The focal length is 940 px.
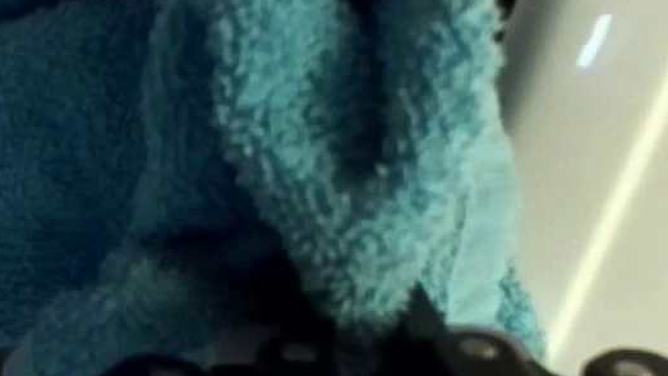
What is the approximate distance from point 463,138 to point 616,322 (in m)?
0.118

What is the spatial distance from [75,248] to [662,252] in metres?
0.135

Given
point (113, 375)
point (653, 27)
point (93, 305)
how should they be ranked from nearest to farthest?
point (113, 375), point (93, 305), point (653, 27)

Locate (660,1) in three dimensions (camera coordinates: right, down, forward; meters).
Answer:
(0.066, -0.039, 0.210)

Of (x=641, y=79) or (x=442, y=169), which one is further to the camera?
(x=641, y=79)

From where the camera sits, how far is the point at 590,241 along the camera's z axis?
8.99 inches

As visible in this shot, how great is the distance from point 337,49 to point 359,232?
26 millimetres

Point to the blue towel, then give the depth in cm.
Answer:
(104, 113), 15.1 cm

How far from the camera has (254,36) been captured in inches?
4.95

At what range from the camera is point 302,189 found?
0.131m

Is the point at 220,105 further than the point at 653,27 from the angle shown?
No

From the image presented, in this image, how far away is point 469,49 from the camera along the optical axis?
0.131m

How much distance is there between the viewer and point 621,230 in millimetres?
227

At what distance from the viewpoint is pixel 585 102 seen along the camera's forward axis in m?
0.219

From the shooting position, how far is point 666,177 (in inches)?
8.72

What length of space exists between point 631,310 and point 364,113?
122mm

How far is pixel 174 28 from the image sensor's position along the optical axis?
131 mm

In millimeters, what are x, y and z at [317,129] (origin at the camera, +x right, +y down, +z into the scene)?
(-3, -8, 133)
